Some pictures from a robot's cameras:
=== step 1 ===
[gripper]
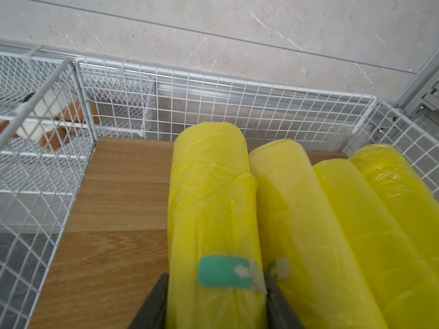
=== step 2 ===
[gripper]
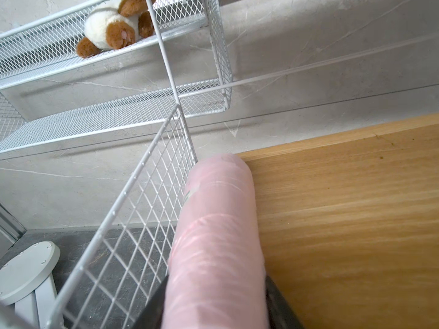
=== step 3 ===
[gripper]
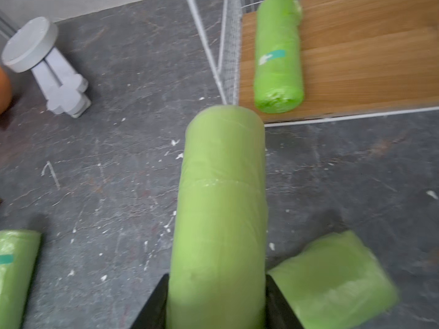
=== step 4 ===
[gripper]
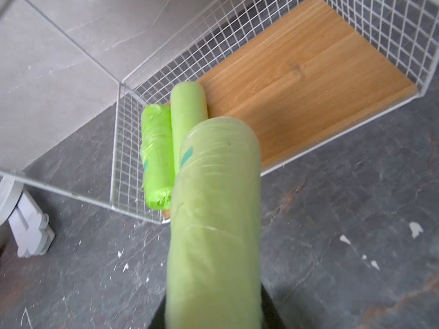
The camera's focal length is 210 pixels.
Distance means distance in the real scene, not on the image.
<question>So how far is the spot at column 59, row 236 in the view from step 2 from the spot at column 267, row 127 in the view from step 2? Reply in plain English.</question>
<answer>Best guess: 62.6 cm.</answer>
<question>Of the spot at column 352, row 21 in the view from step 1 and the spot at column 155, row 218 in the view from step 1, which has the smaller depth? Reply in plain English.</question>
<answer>That's the spot at column 155, row 218 in the view from step 1.</answer>
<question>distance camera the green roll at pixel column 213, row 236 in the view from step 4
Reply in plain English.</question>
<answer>Its depth is about 8.1 cm.</answer>
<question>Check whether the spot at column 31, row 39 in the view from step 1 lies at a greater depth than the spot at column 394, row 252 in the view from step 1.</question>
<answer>Yes.</answer>
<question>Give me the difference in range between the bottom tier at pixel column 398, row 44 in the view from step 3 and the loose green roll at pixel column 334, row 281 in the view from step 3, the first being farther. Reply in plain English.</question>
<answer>8.5 cm, approximately.</answer>
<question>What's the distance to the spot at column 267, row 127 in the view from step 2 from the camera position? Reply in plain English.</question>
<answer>It's roughly 36.7 cm from the lens.</answer>
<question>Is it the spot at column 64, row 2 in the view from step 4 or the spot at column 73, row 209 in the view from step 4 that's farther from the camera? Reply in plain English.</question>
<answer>The spot at column 73, row 209 in the view from step 4 is more distant.</answer>
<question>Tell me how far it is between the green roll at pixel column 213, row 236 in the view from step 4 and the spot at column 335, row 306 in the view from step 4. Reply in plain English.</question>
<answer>Looks like 14.5 cm.</answer>
